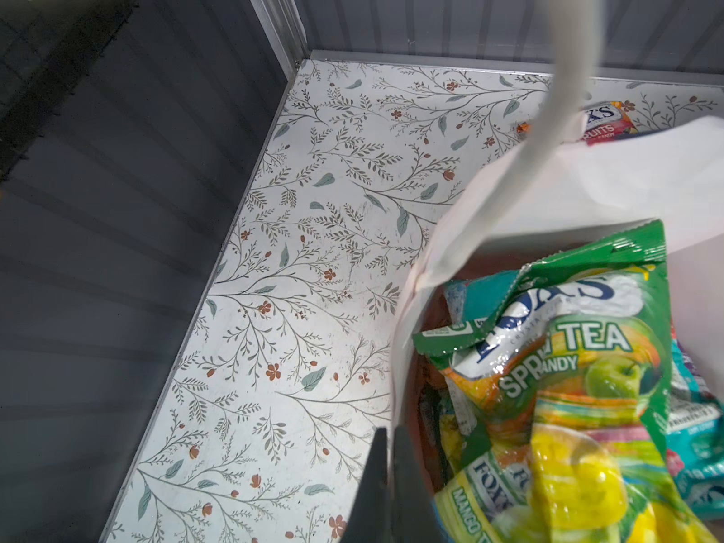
Input: Please tell me the depth of the spot at 172,391 as seen from the camera. Use a full sentence.
Output: The camera sees the spot at 172,391 at a depth of 39 centimeters.
Input: Tell me the distance from the viewpoint to the spot at 225,402. Use a full sentence.
Output: Relative to the camera, the spot at 225,402 sits at a depth of 37 centimeters.
Input: Report the depth value at the spot at 454,102. Use a full sentence.
Output: The z-distance from the camera to the spot at 454,102 is 44 centimeters.
Input: Please report the distance between the lens and the spot at 166,345. Use a full sentence.
Output: The distance from the camera to the spot at 166,345 is 43 centimeters.
Input: How far is the spot at 716,417 from where the picture was taken? Use a full sentence.
Output: Looking through the camera, the spot at 716,417 is about 14 centimeters away.
Input: How far are the spot at 454,102 and the spot at 547,323 from each other? Use a full sentence.
Output: The vector from the spot at 454,102 to the spot at 547,323 has a length of 41 centimeters.
